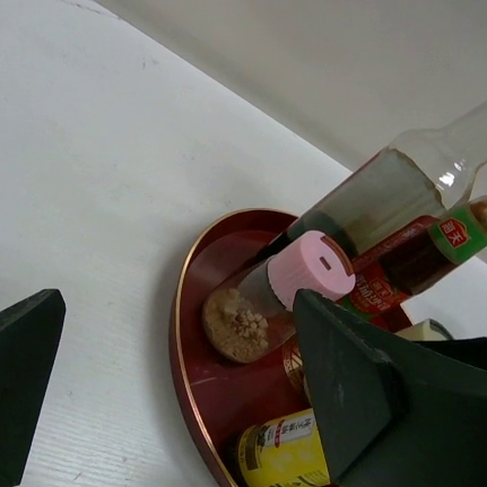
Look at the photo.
Compared with the fingertips, the yellow bottle seen at (280, 453) sits off to the side by six centimetres to the right.
The TCP must translate sideways to align with the labelled sauce bottle seen at (420, 176), by fifteen centimetres to the right.
The scene depth at the pink-capped jar seen at (248, 320) is thirty-one centimetres.
The tray seen at (227, 397) sits nineteen centimetres from the gripper's fingertips.
